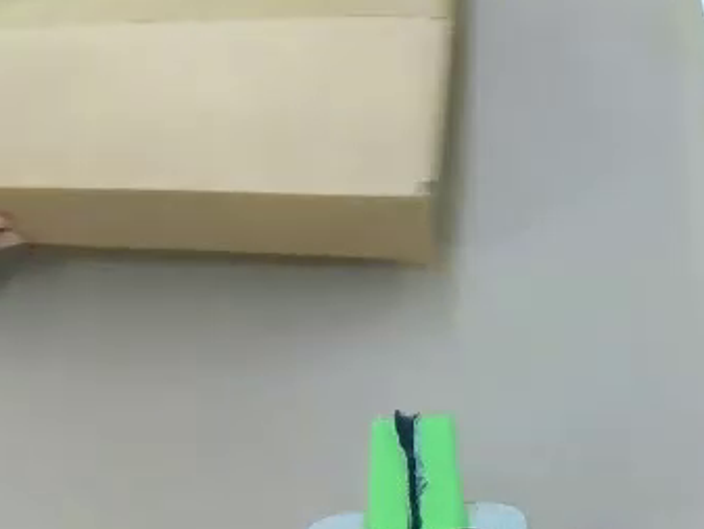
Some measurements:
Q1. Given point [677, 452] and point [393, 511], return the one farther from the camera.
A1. point [677, 452]

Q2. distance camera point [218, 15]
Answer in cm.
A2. The camera is 39.2 cm from point [218, 15].

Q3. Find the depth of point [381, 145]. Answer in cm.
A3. About 35.6 cm from the camera.

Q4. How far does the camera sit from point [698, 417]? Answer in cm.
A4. About 40.7 cm from the camera.

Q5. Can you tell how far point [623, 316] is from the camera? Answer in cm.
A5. It's about 43.1 cm away.

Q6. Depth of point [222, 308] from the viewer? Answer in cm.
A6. It's 47.8 cm away.

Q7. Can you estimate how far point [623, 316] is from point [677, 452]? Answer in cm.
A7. Around 8.8 cm.

